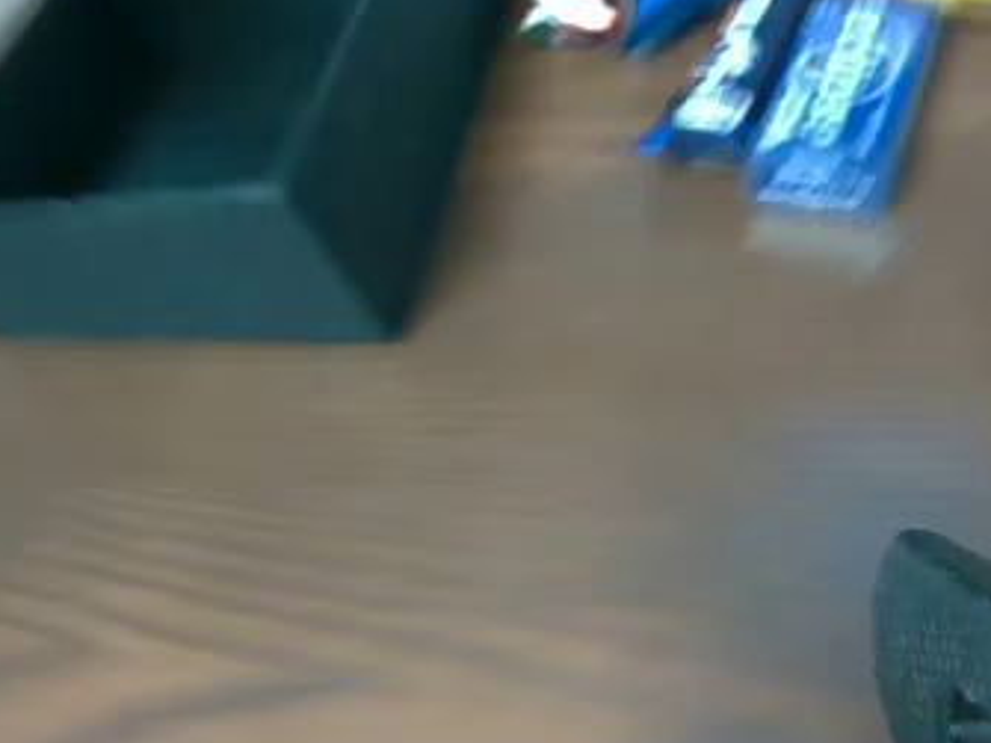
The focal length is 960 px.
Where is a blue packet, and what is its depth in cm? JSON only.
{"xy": [832, 140], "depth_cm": 26.9}
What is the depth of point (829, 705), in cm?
20.3
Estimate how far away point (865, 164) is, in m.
0.266
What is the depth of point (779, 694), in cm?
20.9
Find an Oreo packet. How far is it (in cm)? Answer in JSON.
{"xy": [702, 131], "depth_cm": 30.0}
